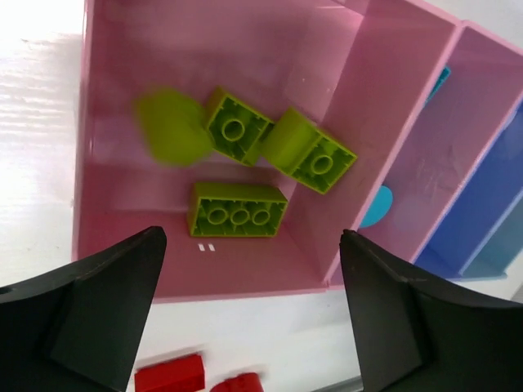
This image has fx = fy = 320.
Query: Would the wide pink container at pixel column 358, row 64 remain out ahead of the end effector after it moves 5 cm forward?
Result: Yes.
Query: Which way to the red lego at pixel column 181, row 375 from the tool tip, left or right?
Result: Left.
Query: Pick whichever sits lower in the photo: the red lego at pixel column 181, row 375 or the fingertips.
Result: The red lego at pixel column 181, row 375.
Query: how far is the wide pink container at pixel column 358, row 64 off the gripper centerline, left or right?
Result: Right 2.6 in.
